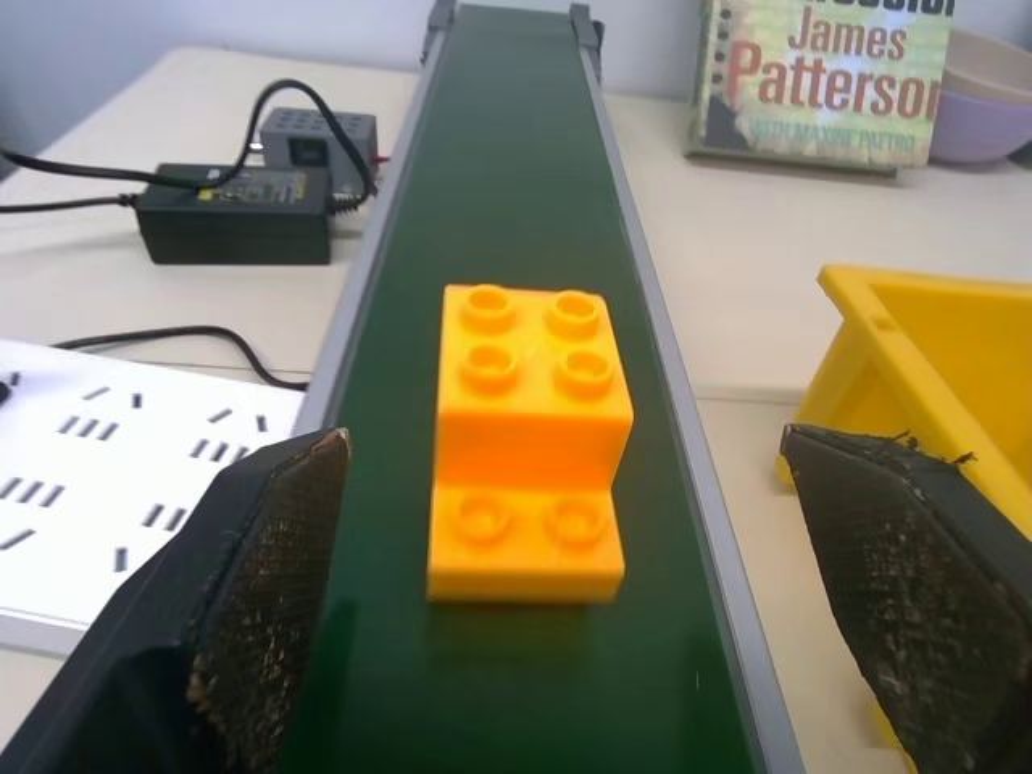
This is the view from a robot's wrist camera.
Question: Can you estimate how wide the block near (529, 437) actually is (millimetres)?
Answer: It's about 31 millimetres across.

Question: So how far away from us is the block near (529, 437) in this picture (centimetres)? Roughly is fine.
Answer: The block near (529, 437) sits about 11 centimetres away.

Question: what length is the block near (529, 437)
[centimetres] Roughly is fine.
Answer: Roughly 6 centimetres.

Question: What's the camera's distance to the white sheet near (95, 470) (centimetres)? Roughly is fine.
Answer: 19 centimetres or so.

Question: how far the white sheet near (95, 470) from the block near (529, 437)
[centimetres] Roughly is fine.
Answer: About 15 centimetres.

